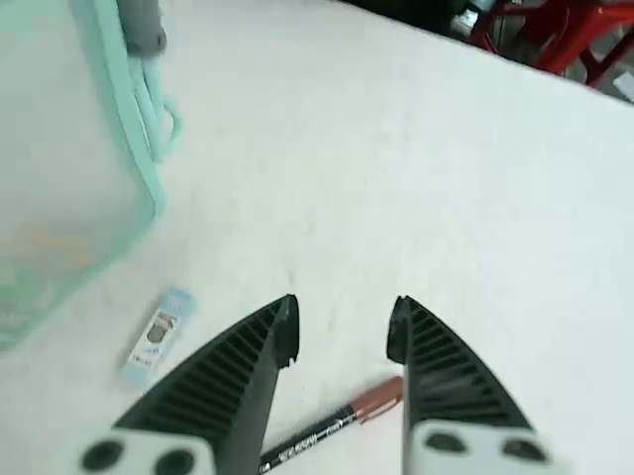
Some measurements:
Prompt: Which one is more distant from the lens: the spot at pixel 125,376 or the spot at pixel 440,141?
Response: The spot at pixel 440,141

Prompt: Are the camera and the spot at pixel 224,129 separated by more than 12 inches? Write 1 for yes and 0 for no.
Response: 1

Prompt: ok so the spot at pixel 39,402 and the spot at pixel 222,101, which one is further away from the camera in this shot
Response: The spot at pixel 222,101

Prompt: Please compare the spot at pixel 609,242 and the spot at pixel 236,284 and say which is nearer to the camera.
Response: The spot at pixel 236,284

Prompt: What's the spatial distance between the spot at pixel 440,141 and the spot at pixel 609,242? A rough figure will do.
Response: ~8 inches

